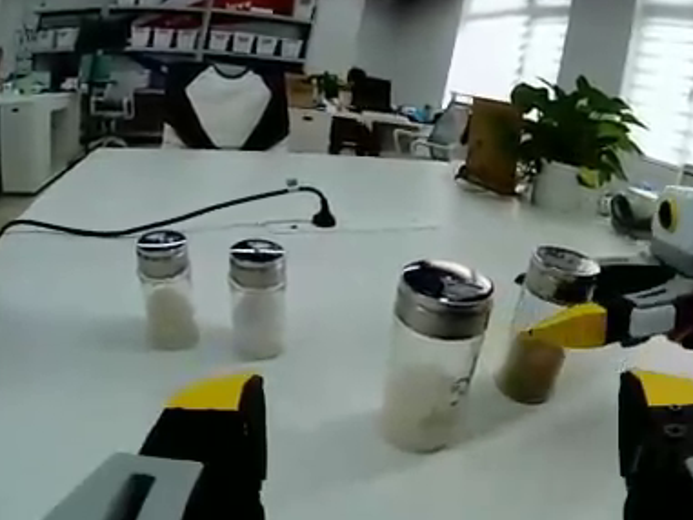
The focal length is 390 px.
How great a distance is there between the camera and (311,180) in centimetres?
84.6

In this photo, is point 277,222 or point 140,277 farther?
point 277,222

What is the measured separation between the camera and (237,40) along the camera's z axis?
4.059 metres

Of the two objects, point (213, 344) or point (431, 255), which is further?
point (431, 255)

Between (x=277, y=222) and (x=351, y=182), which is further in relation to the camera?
(x=351, y=182)

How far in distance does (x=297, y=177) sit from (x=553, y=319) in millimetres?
732

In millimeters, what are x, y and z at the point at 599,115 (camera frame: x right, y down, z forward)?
(627, -361, 757)

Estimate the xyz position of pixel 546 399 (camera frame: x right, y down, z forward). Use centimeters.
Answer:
(15.7, 12.2, 27.1)

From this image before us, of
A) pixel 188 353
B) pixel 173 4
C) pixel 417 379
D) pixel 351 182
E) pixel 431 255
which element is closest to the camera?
pixel 417 379

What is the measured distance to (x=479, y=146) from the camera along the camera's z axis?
3.167 ft

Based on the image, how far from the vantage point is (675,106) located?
1.551 m

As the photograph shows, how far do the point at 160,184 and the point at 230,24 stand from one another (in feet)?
14.855

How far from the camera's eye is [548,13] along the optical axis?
243.7 centimetres

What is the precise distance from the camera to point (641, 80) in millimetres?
1753

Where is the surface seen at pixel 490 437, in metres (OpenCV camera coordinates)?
(0.094, 0.131, 0.241)

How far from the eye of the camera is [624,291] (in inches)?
9.30

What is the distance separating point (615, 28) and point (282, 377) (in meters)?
2.952

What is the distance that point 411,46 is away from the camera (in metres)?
4.520

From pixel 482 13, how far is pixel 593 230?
365.0cm

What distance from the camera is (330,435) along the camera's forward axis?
0.242 meters

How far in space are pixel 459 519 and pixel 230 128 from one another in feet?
4.074

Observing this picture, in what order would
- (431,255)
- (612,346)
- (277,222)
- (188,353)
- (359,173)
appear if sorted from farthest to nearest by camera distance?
(359,173) → (277,222) → (431,255) → (612,346) → (188,353)

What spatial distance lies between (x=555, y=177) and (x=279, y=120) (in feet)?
3.053
